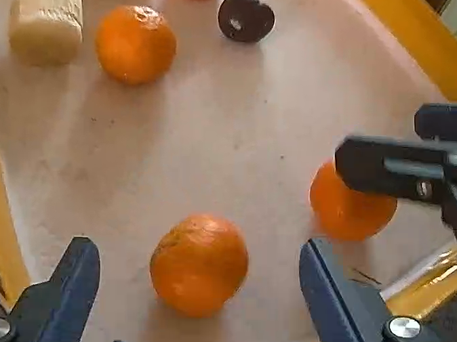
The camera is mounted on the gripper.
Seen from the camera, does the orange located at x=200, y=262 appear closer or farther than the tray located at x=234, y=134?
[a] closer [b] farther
[a]
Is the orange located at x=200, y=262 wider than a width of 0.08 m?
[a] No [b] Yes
[a]
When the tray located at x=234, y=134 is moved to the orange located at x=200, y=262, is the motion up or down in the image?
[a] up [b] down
[b]
